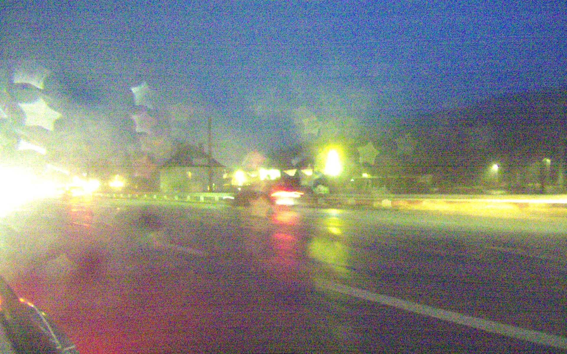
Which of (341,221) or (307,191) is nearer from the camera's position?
(341,221)

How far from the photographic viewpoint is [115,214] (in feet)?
48.7

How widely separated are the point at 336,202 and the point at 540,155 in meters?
24.9

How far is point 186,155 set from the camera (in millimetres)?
78547

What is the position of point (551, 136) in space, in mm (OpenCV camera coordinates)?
(28010, -3958, 30339)

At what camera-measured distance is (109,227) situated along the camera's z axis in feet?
33.4

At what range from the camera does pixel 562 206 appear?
11468 millimetres

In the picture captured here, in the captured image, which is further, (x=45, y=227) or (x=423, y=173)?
(x=423, y=173)

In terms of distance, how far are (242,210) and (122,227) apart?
277 inches

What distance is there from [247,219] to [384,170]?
48.6 m

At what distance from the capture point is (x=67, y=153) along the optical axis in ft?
148

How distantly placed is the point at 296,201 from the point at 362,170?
40.2 meters

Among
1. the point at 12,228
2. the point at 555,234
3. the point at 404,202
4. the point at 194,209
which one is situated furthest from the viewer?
the point at 194,209

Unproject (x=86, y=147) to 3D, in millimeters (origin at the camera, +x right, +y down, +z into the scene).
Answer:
(-38938, -5586, 59589)

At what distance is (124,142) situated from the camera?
2.67 metres

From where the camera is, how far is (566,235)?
23.6 ft

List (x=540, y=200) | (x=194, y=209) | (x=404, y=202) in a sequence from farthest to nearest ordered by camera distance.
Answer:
(x=194, y=209), (x=404, y=202), (x=540, y=200)

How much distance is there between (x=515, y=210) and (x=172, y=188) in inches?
2920

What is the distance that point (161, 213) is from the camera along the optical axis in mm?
15212

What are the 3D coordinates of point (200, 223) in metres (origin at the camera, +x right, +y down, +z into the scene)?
(-2.92, 1.70, 10.91)

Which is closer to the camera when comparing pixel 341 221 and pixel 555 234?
pixel 555 234

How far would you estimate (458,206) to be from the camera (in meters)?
13.7

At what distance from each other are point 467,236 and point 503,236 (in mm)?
804
